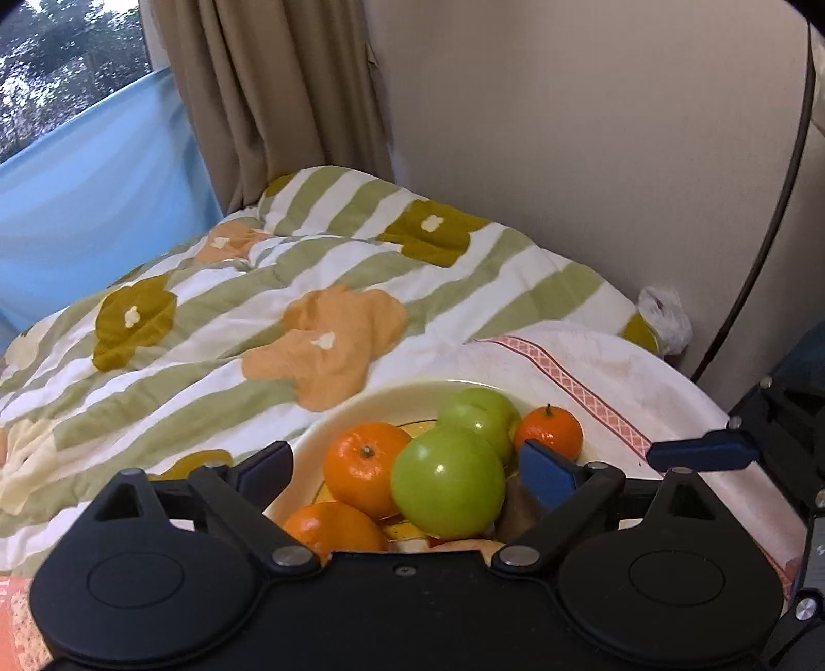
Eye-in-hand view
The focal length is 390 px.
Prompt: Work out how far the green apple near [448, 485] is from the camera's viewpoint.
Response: Around 166 millimetres.

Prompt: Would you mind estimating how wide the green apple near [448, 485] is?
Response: Around 53 millimetres.

